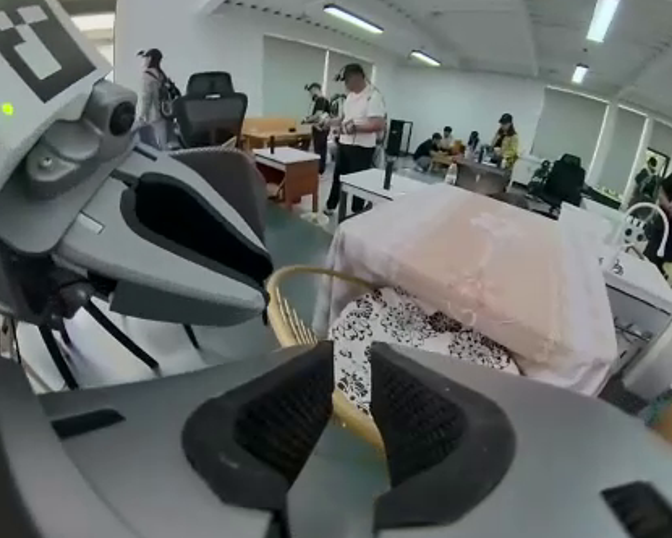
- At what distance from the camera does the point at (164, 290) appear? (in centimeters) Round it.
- roughly 9 cm
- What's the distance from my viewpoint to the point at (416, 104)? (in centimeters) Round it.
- roughly 490 cm
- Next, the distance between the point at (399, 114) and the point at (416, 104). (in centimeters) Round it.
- roughly 53 cm
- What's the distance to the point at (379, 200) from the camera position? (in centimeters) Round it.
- roughly 138 cm
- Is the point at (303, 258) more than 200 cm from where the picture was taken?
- no
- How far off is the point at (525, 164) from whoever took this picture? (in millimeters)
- roughly 3875 mm
